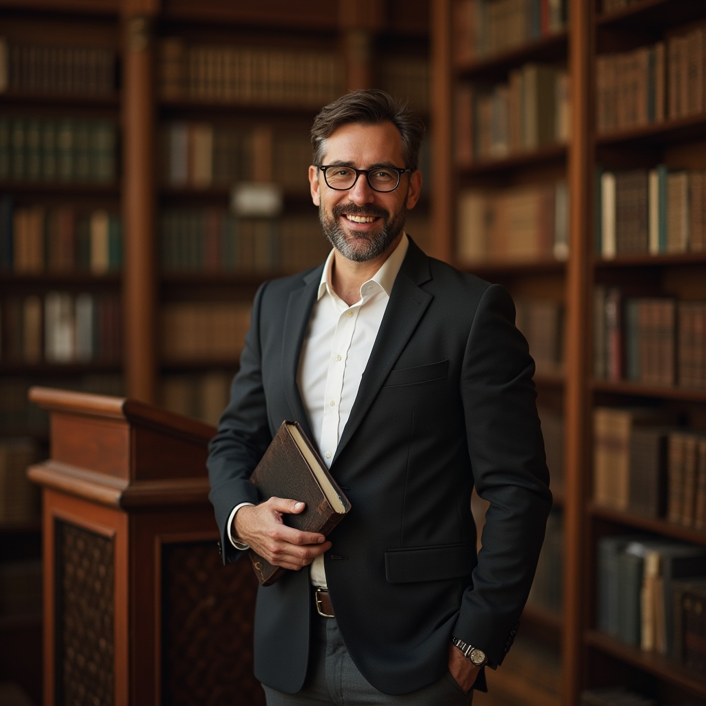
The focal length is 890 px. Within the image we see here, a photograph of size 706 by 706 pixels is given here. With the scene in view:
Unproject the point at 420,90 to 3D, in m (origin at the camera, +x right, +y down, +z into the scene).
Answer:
(0.38, -1.46, 4.95)

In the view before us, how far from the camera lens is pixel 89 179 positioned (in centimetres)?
447

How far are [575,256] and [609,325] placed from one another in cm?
29

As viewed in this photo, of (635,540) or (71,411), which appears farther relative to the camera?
(635,540)

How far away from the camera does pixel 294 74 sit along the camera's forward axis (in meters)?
4.70

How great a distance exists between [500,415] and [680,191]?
1.77 meters

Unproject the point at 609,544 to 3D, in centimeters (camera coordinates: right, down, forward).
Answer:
(95, 71, 328)

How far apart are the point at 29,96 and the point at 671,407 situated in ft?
10.8

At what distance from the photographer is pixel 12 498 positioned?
4.21 metres

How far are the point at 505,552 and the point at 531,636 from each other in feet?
9.12

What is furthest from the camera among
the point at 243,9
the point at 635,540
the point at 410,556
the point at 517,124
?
the point at 243,9

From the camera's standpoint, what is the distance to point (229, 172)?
15.3 feet

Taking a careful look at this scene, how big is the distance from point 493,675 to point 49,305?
108 inches

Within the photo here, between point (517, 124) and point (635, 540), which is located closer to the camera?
point (635, 540)

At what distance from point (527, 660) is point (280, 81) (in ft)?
10.2

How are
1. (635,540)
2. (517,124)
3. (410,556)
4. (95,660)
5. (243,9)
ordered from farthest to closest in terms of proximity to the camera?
(243,9) > (517,124) > (635,540) > (95,660) > (410,556)

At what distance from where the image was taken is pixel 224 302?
481cm

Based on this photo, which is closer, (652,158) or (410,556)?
(410,556)

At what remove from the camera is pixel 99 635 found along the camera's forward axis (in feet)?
6.84

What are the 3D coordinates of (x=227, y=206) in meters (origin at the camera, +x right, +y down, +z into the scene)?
(-0.69, -0.80, 4.87)

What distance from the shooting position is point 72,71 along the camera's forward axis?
440 cm

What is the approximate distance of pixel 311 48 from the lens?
487cm

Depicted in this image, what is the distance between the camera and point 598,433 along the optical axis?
11.0 feet
